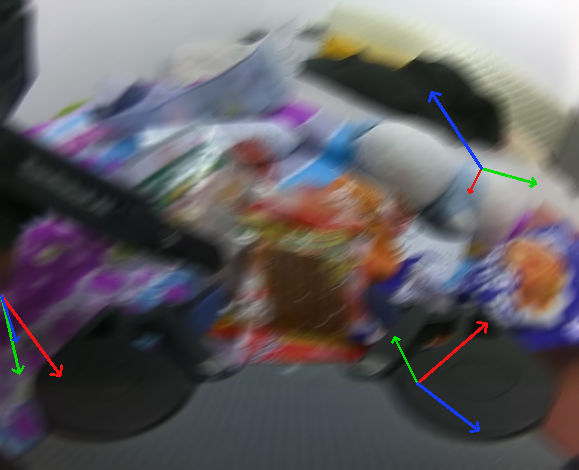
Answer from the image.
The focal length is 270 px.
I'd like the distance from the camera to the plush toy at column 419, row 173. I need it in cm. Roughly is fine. Approx. 27 centimetres.
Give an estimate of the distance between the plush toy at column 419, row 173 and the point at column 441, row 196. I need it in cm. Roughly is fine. Approx. 4 centimetres.
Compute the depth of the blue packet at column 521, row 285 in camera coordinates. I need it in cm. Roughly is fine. Approx. 10 centimetres.
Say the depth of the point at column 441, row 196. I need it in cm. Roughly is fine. Approx. 28 centimetres.
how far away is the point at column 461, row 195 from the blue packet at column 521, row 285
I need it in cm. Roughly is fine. Approx. 18 centimetres.
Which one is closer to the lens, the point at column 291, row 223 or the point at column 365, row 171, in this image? The point at column 291, row 223.
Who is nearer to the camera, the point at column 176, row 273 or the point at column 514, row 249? The point at column 514, row 249.
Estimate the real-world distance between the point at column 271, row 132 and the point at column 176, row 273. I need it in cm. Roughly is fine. Approx. 23 centimetres.
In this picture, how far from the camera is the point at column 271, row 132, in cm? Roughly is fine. Approx. 34 centimetres.
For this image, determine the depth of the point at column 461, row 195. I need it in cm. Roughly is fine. Approx. 26 centimetres.
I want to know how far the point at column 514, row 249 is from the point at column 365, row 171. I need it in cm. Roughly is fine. Approx. 22 centimetres.
